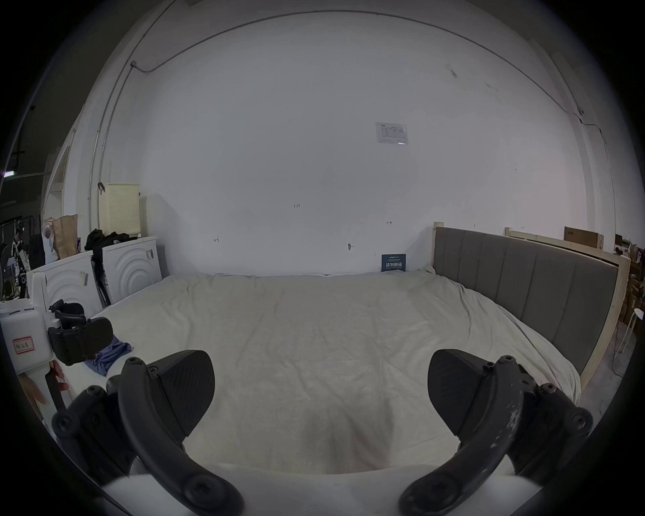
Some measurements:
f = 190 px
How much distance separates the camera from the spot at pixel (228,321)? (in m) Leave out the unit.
0.636
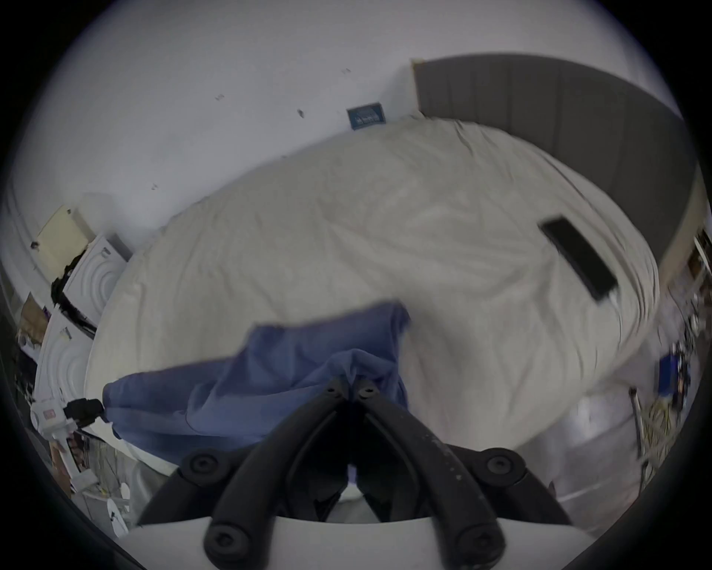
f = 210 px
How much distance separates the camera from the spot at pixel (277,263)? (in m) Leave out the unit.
0.329
